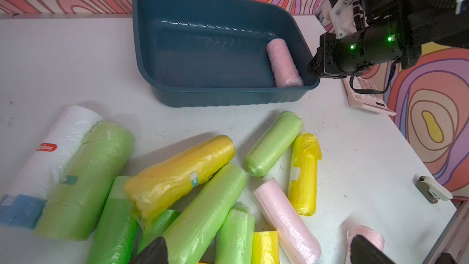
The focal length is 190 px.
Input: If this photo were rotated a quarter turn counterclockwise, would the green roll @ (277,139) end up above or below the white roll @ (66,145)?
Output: Above.
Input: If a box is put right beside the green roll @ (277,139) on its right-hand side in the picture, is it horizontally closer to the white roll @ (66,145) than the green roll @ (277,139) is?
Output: No.
